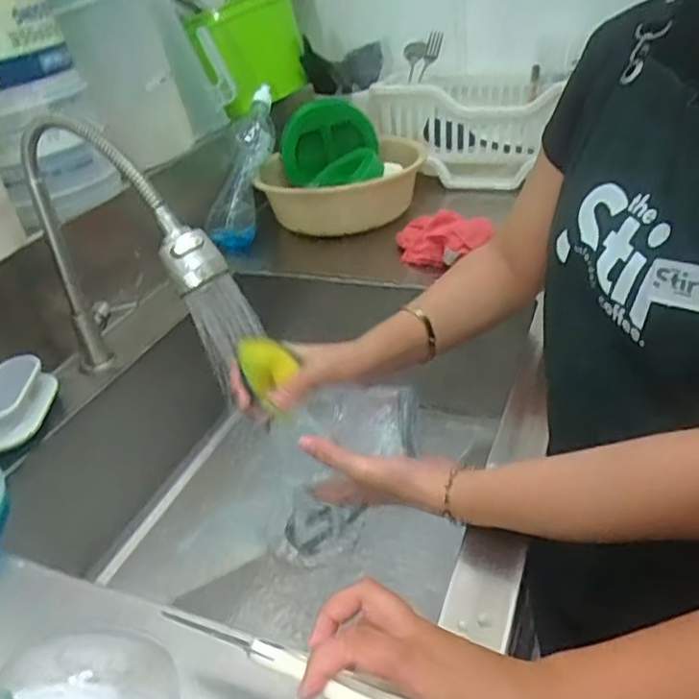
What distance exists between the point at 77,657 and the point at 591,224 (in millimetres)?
445

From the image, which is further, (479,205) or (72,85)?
(479,205)

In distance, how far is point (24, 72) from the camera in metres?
0.676

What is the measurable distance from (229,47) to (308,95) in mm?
152

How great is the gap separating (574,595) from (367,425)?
0.311 m

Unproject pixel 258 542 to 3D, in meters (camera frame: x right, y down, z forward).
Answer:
(-0.110, 0.235, 0.786)

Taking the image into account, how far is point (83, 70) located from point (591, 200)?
59.7 cm

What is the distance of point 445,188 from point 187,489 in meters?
0.650

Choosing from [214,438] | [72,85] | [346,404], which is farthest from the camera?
[214,438]

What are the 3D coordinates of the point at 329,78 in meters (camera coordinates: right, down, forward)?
(-0.032, -0.446, 1.066)

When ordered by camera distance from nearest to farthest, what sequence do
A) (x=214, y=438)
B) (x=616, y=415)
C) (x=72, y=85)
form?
(x=616, y=415) < (x=72, y=85) < (x=214, y=438)

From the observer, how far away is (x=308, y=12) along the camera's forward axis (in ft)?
3.875

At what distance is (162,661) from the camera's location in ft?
1.199

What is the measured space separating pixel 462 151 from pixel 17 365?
77.3 cm

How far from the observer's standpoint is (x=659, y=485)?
37.9 centimetres

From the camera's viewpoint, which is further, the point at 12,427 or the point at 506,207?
the point at 506,207

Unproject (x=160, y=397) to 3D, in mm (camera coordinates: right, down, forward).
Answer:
(-263, 66, 904)

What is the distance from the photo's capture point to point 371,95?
3.539 ft

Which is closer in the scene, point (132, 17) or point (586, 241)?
point (586, 241)

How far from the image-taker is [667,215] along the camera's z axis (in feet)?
1.428

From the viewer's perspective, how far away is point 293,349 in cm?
56.6

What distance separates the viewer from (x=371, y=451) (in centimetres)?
53.3

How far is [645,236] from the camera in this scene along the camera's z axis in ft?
1.463
